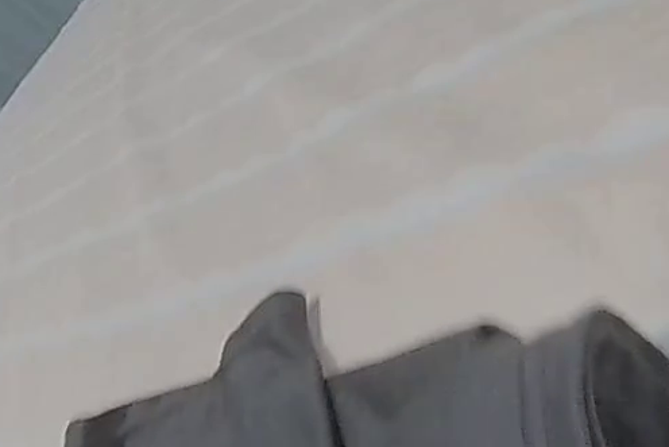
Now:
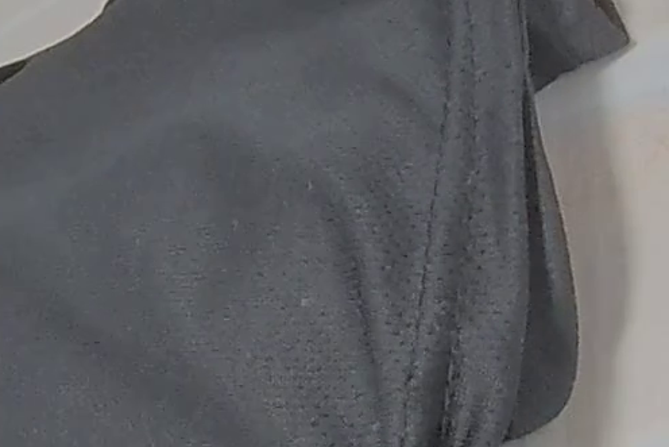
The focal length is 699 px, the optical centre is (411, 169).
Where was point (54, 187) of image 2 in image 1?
out of view
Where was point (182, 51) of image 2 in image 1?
out of view
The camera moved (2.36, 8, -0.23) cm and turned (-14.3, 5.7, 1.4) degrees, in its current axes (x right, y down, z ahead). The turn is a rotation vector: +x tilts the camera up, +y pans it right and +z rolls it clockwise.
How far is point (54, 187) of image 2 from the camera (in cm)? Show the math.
Same point in image 1: out of view, so can't triangulate
Depth ≈ 19.3 cm
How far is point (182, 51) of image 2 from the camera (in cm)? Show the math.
Same point in image 1: out of view, so can't triangulate
Depth ≈ 18.8 cm
